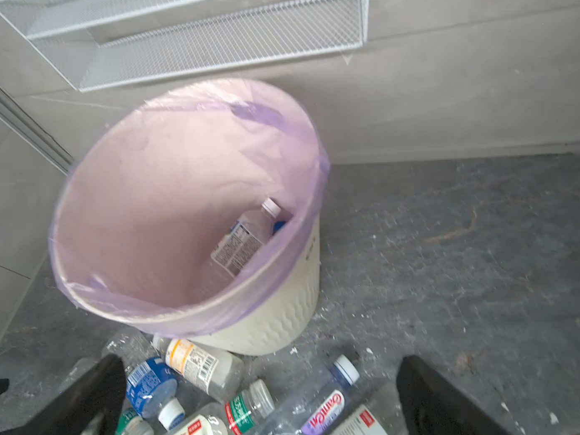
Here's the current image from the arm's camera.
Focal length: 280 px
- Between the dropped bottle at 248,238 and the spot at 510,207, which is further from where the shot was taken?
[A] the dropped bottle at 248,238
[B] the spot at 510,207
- [B] the spot at 510,207
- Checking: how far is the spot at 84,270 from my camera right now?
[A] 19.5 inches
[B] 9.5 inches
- [B] 9.5 inches
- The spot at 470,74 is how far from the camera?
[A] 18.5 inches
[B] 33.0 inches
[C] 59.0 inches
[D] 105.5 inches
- [A] 18.5 inches
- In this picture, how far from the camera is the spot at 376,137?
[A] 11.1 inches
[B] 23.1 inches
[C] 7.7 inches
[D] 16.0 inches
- [B] 23.1 inches
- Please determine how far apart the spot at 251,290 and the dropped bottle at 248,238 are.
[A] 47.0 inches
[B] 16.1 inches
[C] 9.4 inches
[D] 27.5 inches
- [C] 9.4 inches
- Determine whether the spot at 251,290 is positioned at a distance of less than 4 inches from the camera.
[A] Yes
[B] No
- [B] No
